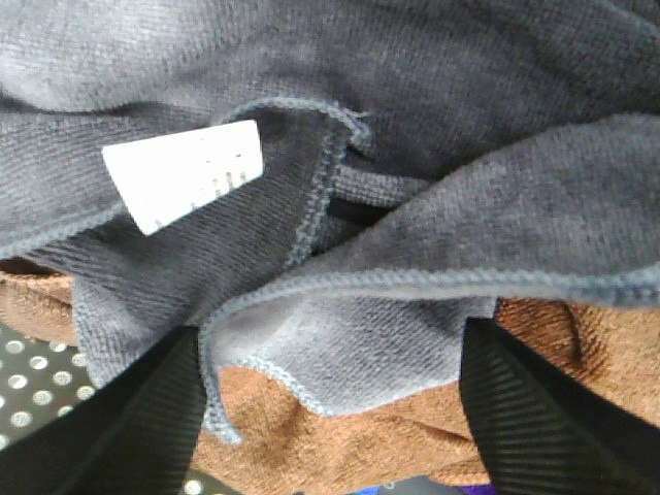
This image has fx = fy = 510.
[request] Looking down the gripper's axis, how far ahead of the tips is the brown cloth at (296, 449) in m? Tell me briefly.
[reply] The brown cloth at (296, 449): 0.029 m.
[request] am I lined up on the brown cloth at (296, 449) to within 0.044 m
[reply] no
